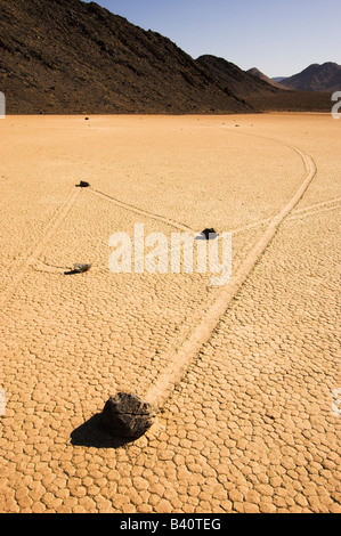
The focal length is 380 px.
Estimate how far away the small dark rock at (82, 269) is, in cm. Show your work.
Opposite edges: (73, 268), (91, 267)
Real size ≈ 24.4 cm
Apparent size = √((91 − 73)² + (268 − 267)²) = 18 px
Depth = focal length × real size / apparent size = 380 × 24.4 / 18 = 515.1 cm
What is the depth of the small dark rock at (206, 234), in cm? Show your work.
Opposite edges: (195, 236), (217, 235)
Real size ≈ 37.3 cm
Apparent size = √((217 − 195)² + (236 − 235)²) = 22 px
Depth = focal length × real size / apparent size = 380 × 37.3 / 22 = 644.3 cm
